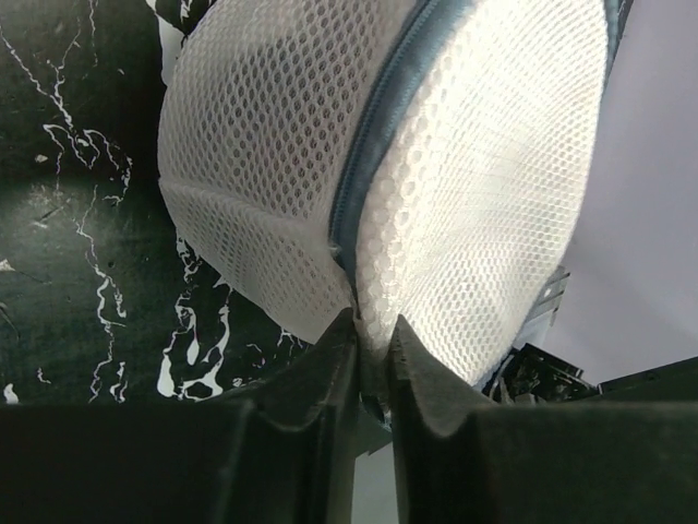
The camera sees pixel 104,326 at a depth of 0.220 metres.
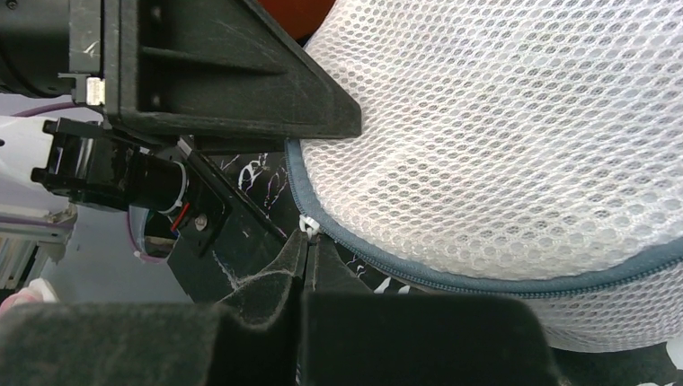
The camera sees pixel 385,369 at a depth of 0.030 metres.
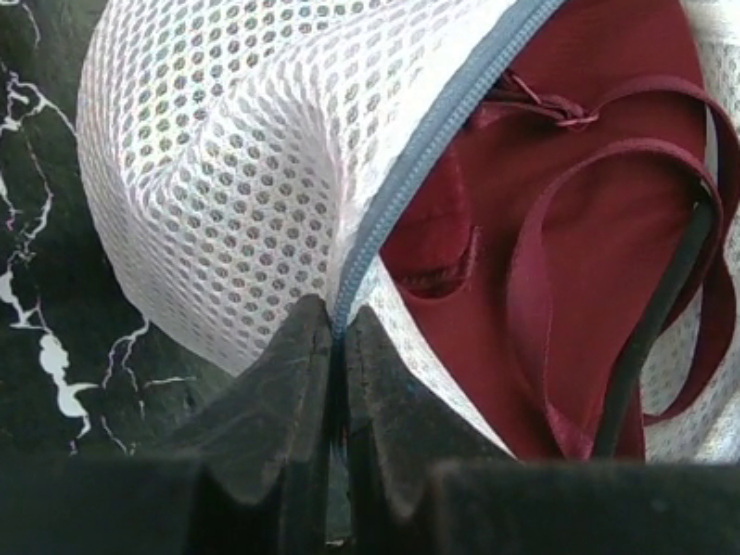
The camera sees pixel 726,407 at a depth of 0.207 metres.
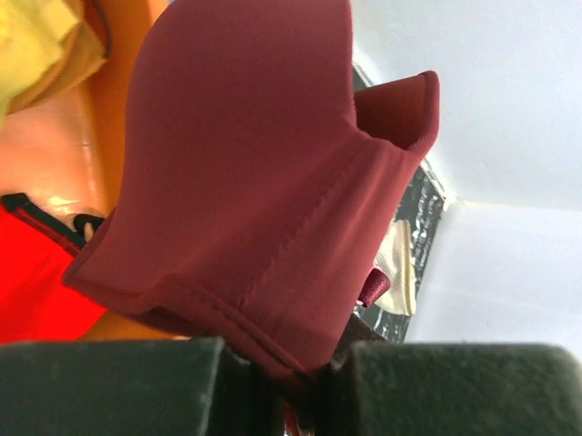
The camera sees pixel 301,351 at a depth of 0.074 metres.
